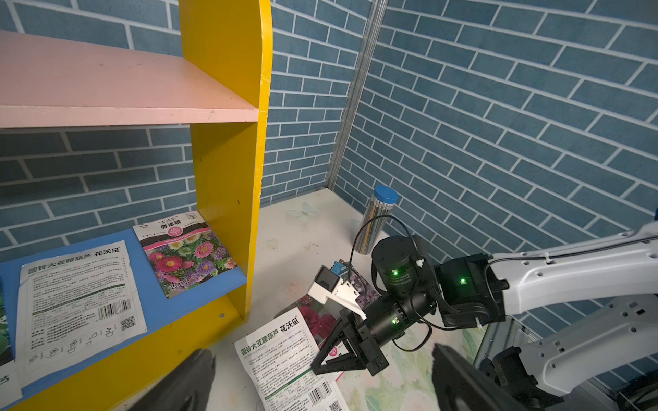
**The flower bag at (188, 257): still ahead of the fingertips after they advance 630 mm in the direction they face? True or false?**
False.

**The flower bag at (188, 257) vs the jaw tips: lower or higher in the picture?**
Higher.

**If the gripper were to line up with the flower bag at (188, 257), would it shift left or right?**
Left.

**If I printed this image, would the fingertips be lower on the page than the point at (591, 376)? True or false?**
False.

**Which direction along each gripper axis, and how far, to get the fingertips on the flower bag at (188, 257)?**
230 mm left; 145 mm down; 267 mm forward.

